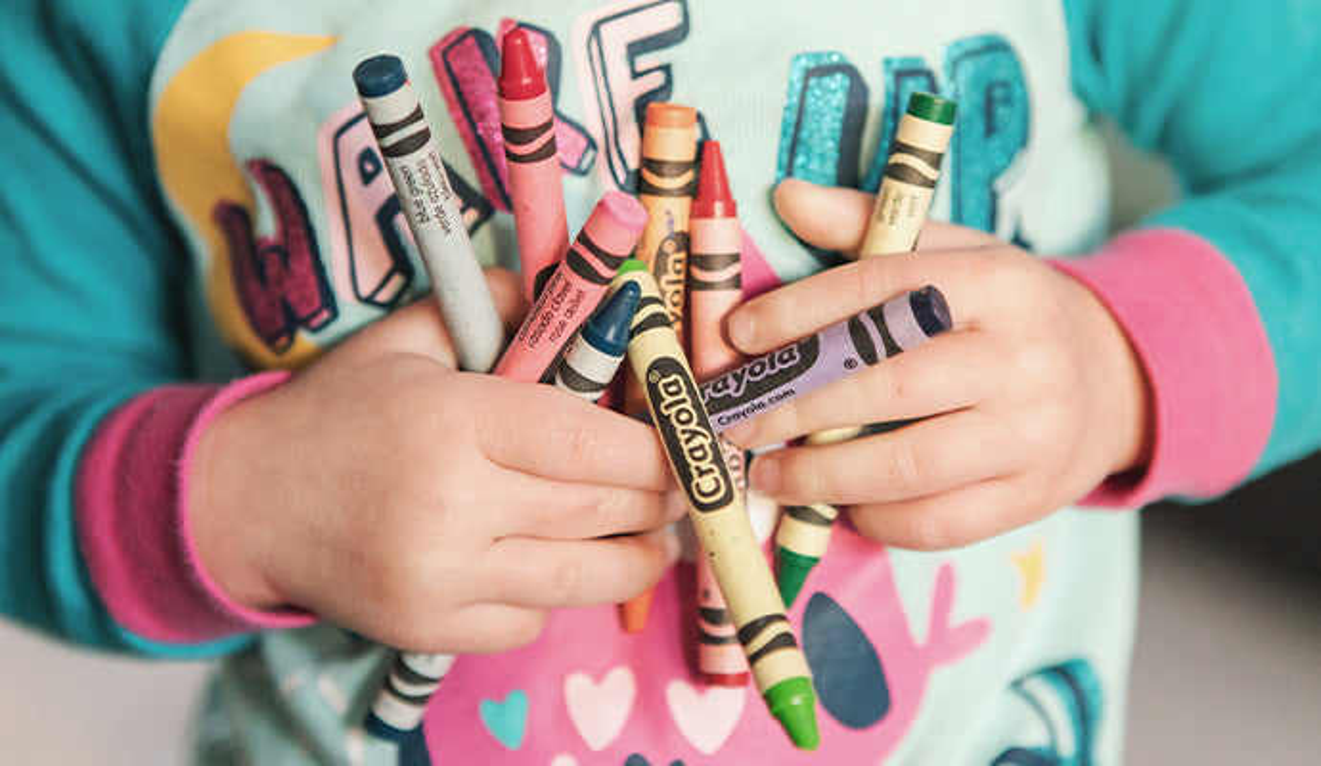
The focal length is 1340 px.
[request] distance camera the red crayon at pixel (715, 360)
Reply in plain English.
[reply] It's about 22.9 centimeters away.
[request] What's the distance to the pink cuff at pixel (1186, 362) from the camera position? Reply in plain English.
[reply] I'd say 25.6 centimeters.
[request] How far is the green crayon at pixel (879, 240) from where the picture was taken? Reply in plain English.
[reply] 22.8 centimeters.
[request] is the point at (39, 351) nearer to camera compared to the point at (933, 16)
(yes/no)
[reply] no
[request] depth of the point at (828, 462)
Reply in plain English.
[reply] About 22.3 centimeters.
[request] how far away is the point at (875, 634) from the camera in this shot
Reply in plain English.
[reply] Estimated at 25.7 centimeters.
